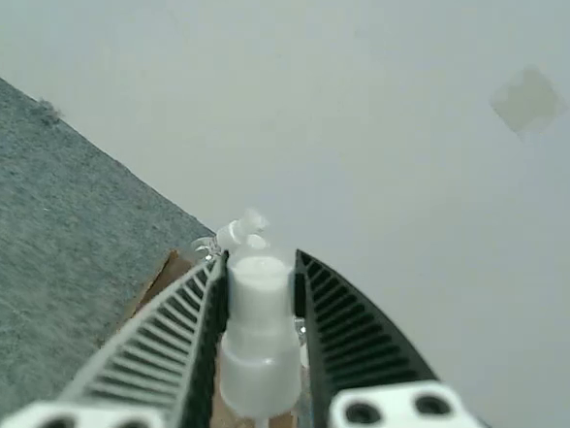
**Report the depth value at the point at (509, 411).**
0.668 m.

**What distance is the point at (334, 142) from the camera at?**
I'd estimate 0.549 m.

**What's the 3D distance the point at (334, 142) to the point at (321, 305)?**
That's roughly 0.456 m.

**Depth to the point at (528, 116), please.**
The camera is 0.499 m from the point at (528, 116).

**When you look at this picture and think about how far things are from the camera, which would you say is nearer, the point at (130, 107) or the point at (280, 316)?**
The point at (280, 316) is closest.

